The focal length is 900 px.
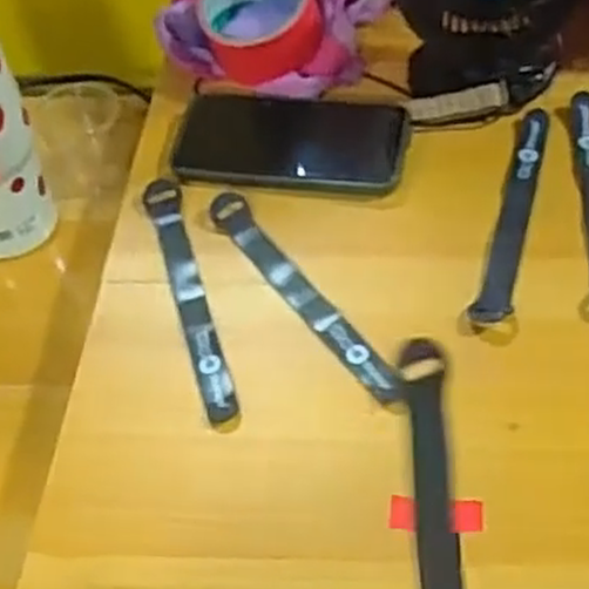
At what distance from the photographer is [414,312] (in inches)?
22.03

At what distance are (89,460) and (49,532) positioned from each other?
4.6cm

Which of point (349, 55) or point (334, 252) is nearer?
point (334, 252)

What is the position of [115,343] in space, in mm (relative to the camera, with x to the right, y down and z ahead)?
(-112, 31, 569)

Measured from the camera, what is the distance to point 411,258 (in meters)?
0.59

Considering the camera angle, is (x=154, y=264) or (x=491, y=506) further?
(x=154, y=264)

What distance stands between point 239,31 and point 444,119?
0.19m

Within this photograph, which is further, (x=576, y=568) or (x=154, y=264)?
(x=154, y=264)

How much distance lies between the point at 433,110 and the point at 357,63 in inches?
3.11

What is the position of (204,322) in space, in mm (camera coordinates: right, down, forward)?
(-57, 18, 571)

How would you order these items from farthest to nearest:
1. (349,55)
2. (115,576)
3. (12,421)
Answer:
(349,55) → (12,421) → (115,576)

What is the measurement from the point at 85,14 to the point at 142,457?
0.48 metres

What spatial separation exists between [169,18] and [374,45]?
16.3cm

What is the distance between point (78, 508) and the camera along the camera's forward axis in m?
0.49

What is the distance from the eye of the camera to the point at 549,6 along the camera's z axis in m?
0.63

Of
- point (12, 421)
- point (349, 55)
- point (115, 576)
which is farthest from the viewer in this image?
point (349, 55)

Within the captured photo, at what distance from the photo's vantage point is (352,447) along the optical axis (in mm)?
494

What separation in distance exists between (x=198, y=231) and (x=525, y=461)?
26.5 cm

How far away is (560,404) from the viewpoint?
508 mm

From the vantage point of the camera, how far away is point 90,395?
0.55 meters

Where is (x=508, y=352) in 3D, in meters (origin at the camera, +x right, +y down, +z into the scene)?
(0.127, 0.035, 0.532)

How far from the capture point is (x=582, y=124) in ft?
2.12

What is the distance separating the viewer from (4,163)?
0.61 metres
